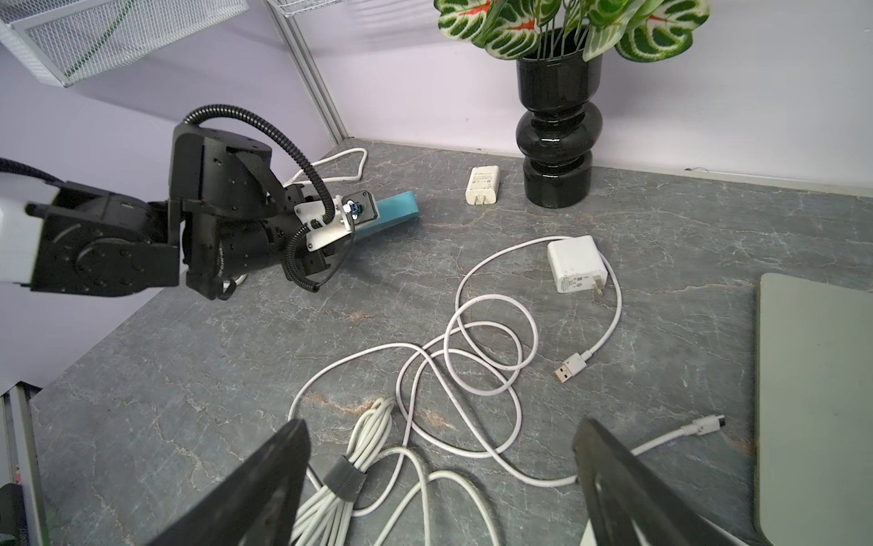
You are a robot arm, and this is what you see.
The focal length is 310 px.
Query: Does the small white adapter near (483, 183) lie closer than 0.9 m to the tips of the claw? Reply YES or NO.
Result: YES
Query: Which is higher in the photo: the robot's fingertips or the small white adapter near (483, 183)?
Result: the small white adapter near (483, 183)
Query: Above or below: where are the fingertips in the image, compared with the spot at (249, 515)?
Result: above
